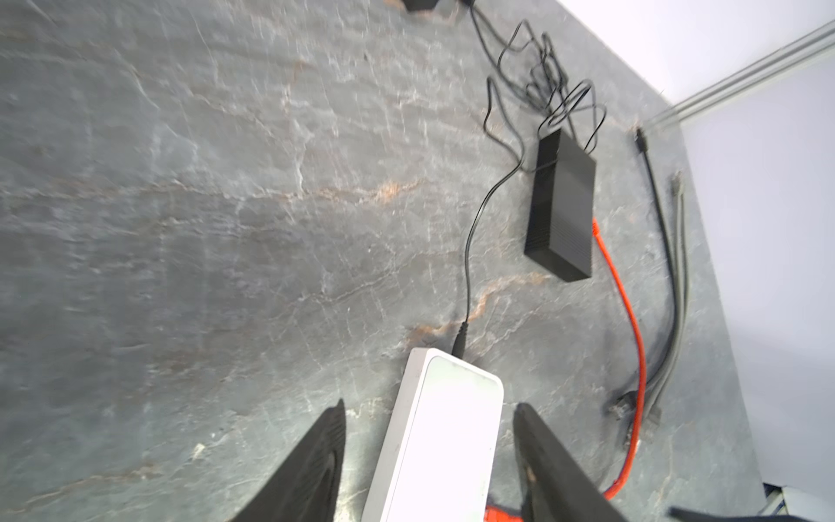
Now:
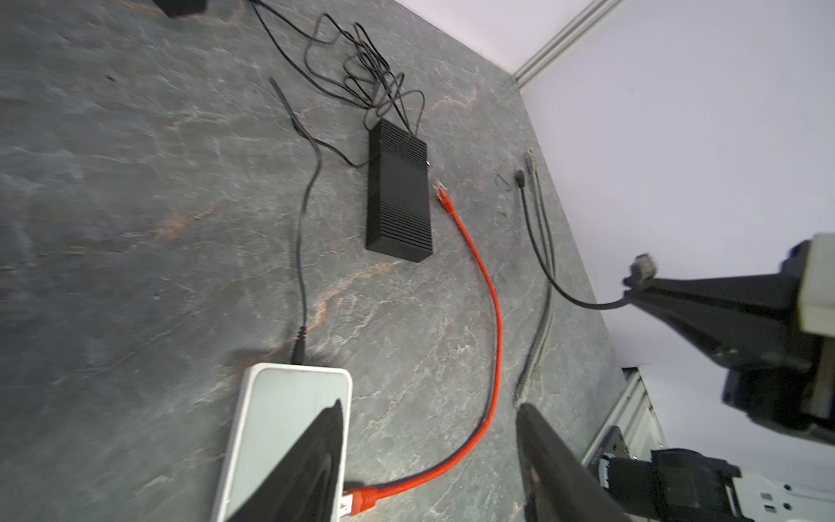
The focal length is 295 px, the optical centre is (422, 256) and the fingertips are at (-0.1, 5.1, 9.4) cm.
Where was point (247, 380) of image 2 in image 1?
[422, 363]
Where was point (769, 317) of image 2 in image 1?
out of view
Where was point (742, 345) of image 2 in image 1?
out of view
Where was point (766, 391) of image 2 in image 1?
out of view
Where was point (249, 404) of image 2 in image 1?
[421, 387]
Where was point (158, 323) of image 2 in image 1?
[367, 273]
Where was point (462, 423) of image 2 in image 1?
[588, 471]
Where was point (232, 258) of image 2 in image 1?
[423, 231]
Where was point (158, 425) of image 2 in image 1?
[355, 363]
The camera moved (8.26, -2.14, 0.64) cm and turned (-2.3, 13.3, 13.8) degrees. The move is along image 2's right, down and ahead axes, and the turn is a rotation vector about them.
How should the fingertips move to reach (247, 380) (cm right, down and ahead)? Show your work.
In image 1: (422, 363)
Lens distortion: small
Corrected for the turn = (422, 363) rotated by (2.3, -13.3, -13.8) degrees = (378, 357)
Disparity in x = 378 − 247 = 131 px
Pixels from centre = 378 − 422 = -44 px
Depth = (focal length × move right − pixels from centre × move ahead) ÷ disparity = (295 × 8.26 − (-44) × 0.64) ÷ 131 = (2436.7 − (-28.16)) ÷ 131 = 2464.86 ÷ 131 = 18.8 cm
Right of the camera ≈ -11.2 cm
Down from the camera ≈ 7.4 cm
Offset = (right, down, depth) − fingertips = (-11.2, 7.4, 18.8) − (-0.1, 5.1, 9.4) = (-11.1, 2.3, 9.4) cm
If I closed now, would that point be between the fingertips? no
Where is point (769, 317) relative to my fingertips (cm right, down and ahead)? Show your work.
In image 1: out of view, so can't triangulate
Depth by eye ≈ 17.0 cm
Right of the camera ≈ 20.1 cm
Down from the camera ≈ 3.3 cm
Offset = (right, down, depth) − fingertips = (20.1, 3.3, 17.0) − (-0.1, 5.1, 9.4) = (20.2, -1.8, 7.6) cm
If I closed now, would that point be between the fingertips? no
